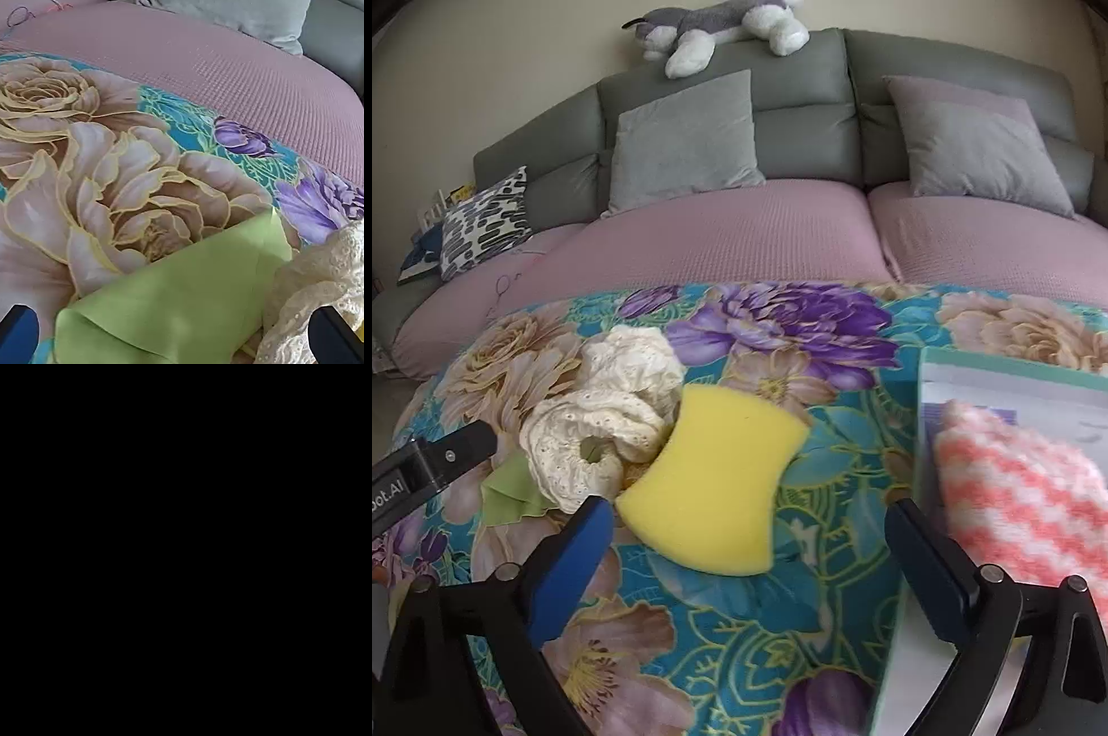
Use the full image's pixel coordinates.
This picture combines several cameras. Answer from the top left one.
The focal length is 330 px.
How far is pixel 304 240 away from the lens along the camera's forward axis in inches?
10.38

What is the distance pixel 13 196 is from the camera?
8.23 inches

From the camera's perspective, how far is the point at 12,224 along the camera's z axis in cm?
19.5

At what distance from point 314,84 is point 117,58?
382 mm

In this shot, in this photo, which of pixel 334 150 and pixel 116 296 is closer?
pixel 116 296

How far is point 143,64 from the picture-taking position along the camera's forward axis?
1.464ft

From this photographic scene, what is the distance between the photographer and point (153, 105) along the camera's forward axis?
1.148 ft

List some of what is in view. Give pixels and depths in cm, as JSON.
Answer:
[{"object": "grey sofa", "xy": [279, 63], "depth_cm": 60.2}, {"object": "green cloth", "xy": [172, 318], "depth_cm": 17.7}]

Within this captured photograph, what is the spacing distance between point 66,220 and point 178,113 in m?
0.191

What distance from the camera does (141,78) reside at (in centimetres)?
41.1

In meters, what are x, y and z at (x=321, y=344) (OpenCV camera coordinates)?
(0.049, 0.054, 0.095)

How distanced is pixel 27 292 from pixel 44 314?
18 mm

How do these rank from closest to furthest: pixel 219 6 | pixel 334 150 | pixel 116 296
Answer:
1. pixel 116 296
2. pixel 334 150
3. pixel 219 6

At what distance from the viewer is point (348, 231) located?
0.535ft

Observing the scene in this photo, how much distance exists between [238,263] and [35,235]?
0.454 feet

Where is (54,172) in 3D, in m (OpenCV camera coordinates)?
(-0.097, -0.008, 0.237)

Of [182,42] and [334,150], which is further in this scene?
[182,42]

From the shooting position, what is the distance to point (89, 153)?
0.263 metres
